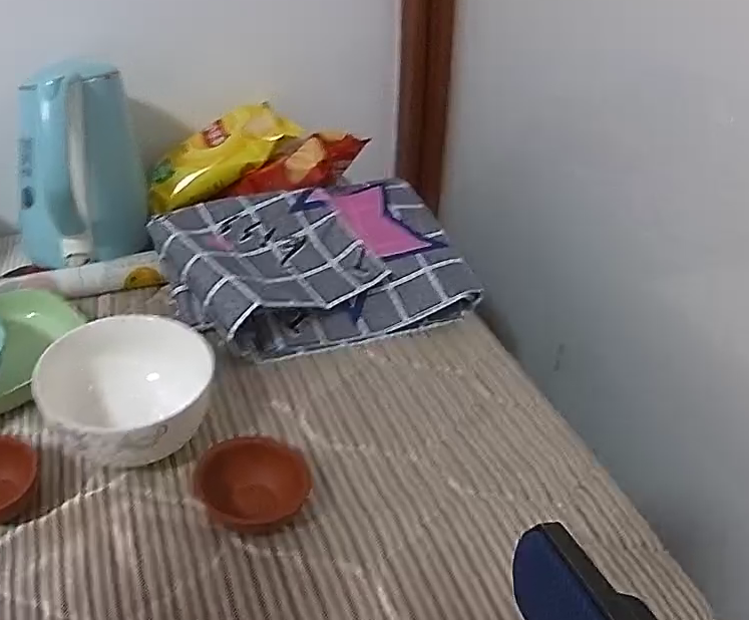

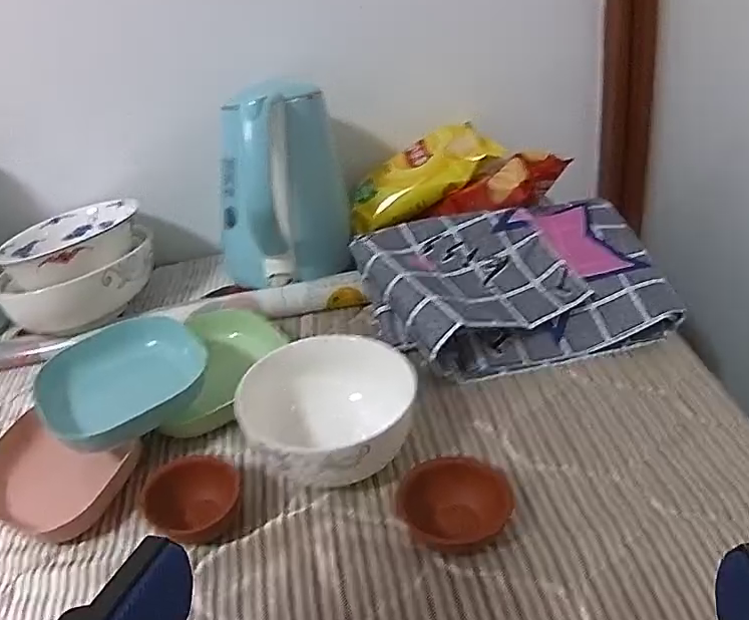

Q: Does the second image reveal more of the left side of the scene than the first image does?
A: yes
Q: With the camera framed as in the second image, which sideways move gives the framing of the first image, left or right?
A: right
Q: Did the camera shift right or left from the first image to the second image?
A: left
